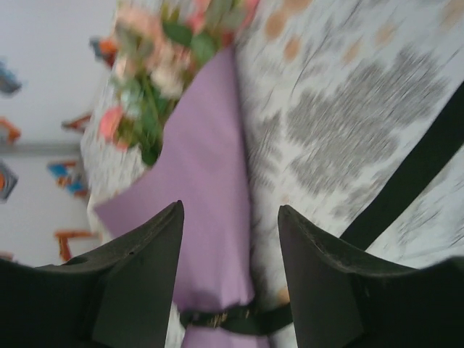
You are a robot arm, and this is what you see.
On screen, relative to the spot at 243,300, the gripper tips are higher.
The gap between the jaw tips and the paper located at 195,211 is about 23.7 cm.
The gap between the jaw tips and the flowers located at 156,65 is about 32.6 cm.
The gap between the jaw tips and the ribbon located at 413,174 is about 16.2 cm.
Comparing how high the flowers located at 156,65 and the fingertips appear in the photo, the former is higher.
